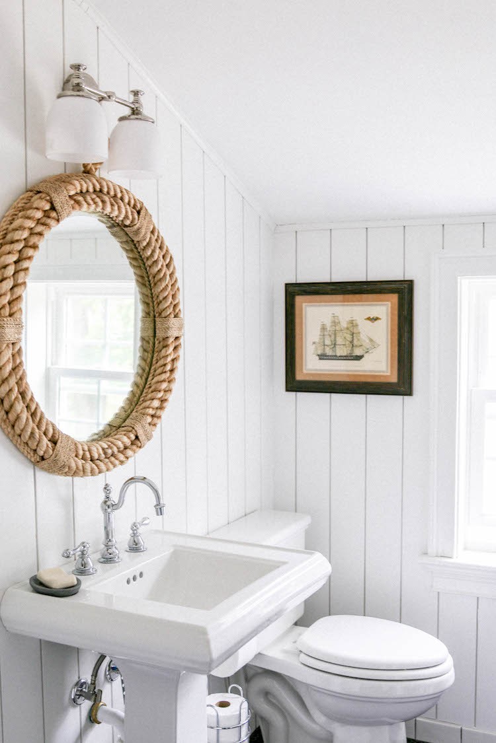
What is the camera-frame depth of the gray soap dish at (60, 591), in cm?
147.9
